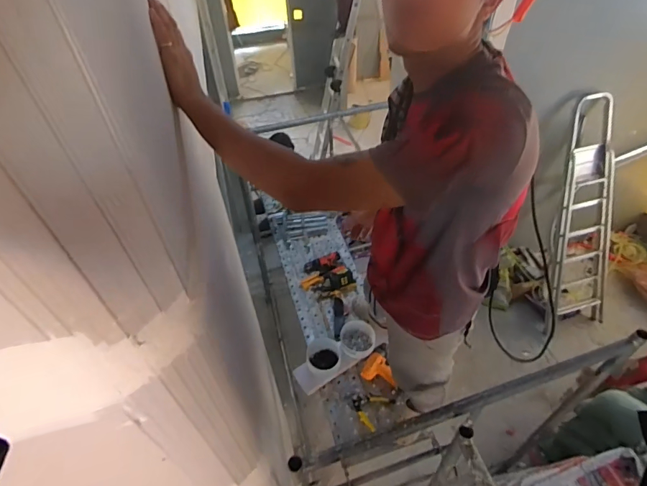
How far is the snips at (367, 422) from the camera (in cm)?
168.5
